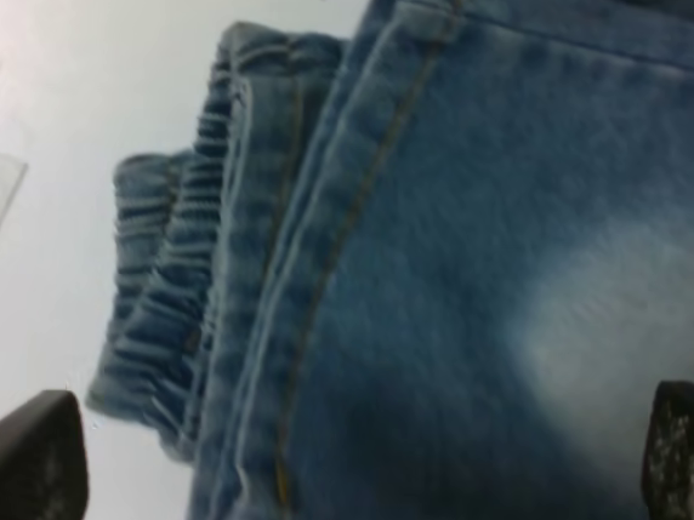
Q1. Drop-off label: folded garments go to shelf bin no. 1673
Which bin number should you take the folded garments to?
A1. The folded garments should go to bin number 1673.

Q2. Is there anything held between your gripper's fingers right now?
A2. No, nothing appears gripped

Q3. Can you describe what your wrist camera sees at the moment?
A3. A folded blue garment with orange-brown stitching and a gathered, elastic-looking section lies on a pale surface. A faded lighter patch shows on its right side, and the dark tips of the gripper are visible at the lower left and lower right edges. The view is slightly blurry.

Q4. What is the Euclidean distance between the spot located at 459,268 and the point at 377,426, in cm?
A4. 5.5 centimeters.

Q5. Let me know the depth of the point at 521,166. (Unit: cm)
A5. 23.1 centimeters.

Q6. How far from the camera would you say the spot located at 459,268 is, in cm?
A6. 23.2 centimeters.

Q7. I'd like the distance from the camera to the point at 348,163. (Unit: cm)
A7. 21.5 centimeters.

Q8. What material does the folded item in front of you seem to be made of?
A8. Blue denim

